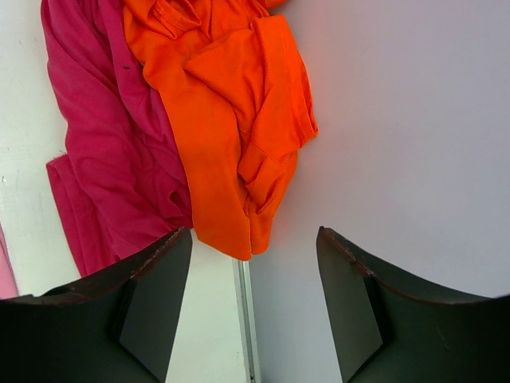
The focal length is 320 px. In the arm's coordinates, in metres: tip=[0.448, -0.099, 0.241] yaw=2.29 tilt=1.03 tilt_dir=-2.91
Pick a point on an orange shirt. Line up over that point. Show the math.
Orange shirt: at (221, 61)
Where the gripper would land: (129, 213)
Gap right in the image ≈ 0.078 m
Gap up in the image ≈ 0.153 m
Image right, in the arm's axes = (cos(yaw), sin(yaw)) = (cos(2.29), sin(2.29)) = (-0.659, 0.752)
Image up, in the arm's axes = (-sin(yaw), cos(yaw)) = (-0.752, -0.659)
Move = gap right * image right + gap up * image up = 0.078 * (-0.659, 0.752) + 0.153 * (-0.752, -0.659) = (-0.166, -0.042) m
Target = tip + move = (0.448, -0.099) + (-0.166, -0.042) = (0.282, -0.141) m
Distance to move = sqrt((-0.166)^2 + (-0.042)^2) = 0.171 m
Lined up already (within 0.02 m)? 0.171 >= 0.02, so no
